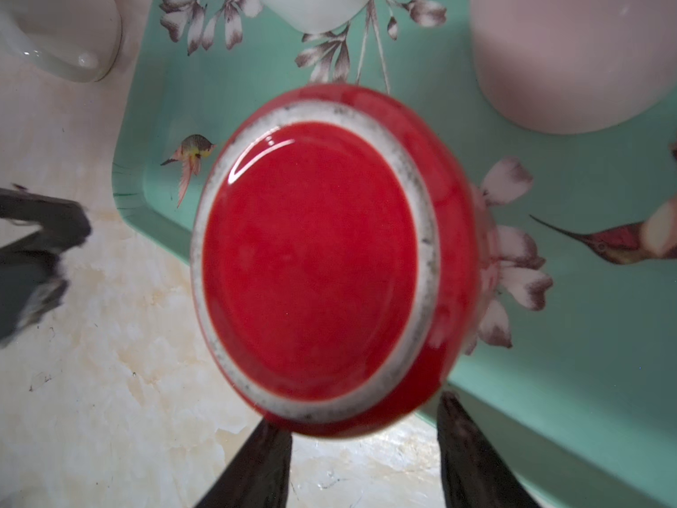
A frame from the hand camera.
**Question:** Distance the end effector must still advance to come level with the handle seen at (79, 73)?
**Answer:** 0.222 m

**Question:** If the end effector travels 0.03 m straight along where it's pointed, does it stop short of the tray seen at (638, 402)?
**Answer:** No

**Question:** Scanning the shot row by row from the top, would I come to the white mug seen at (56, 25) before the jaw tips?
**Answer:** Yes

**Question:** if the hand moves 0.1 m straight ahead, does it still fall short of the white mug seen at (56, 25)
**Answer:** Yes

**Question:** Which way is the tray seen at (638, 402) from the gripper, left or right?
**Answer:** Right

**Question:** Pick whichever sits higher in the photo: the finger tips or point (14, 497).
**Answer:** The finger tips

